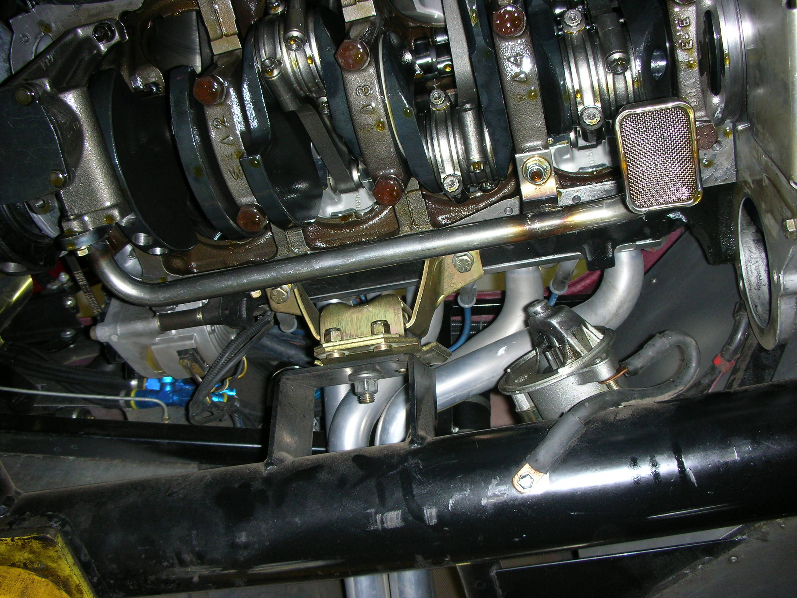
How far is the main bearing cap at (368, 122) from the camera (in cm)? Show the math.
Opposite edges: (354, 21), (393, 204)
Real size ≈ 14.1 cm
Size in pixels = √((393 − 354)² + (204 − 21)²) = 187 px
Focal length ≈ 800 px
Depth = focal length × real size / size in pixels = 800 × 14.1 / 187 = 60.3 cm
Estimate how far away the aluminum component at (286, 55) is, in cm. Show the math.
Opposite edges: (278, 14), (295, 110)
Real size ≈ 7.5 cm
Size in pixels = √((295 − 278)² + (110 − 14)²) = 97 px
Depth = focal length × real size / size in pixels = 800 × 7.5 / 97 = 61.9 cm
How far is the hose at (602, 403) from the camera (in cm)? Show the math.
Opposite edges: (536, 471), (694, 340)
Real size ≈ 16.5 cm
Size in pixels = √((694 − 536)² + (471 − 340)²) = 205 px
Depth = focal length × real size / size in pixels = 800 × 16.5 / 205 = 64.4 cm
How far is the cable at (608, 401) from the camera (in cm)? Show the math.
Opposite edges: (536, 472), (695, 340)
Real size ≈ 16.5 cm
Size in pixels = √((695 − 536)² + (472 − 340)²) = 207 px
Depth = focal length × real size / size in pixels = 800 × 16.5 / 207 = 63.8 cm
